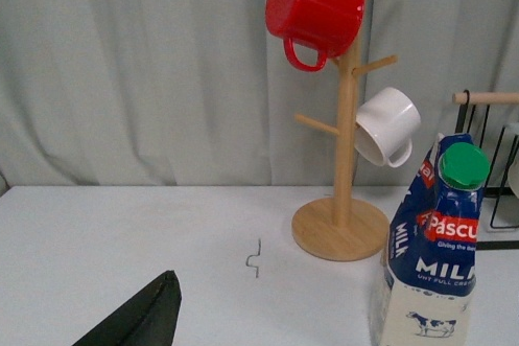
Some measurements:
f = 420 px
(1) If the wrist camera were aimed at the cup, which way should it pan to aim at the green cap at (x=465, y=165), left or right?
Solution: right
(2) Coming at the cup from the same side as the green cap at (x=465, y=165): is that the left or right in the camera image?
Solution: right
